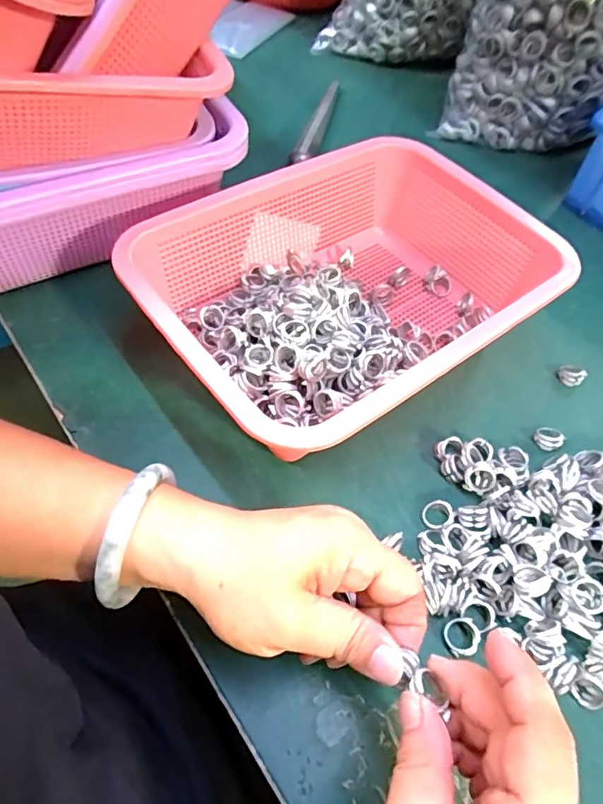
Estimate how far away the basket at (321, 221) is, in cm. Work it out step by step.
Edges: (188, 368), (474, 175)
Actual span ≈ 23.9 cm
Span in pixels = √((474 - 188)² + (368 - 175)²) = 345 px
Focal length ≈ 520 px
Depth = focal length · actual span / span in pixels = 520 · 23.9 / 345 = 36.0 cm
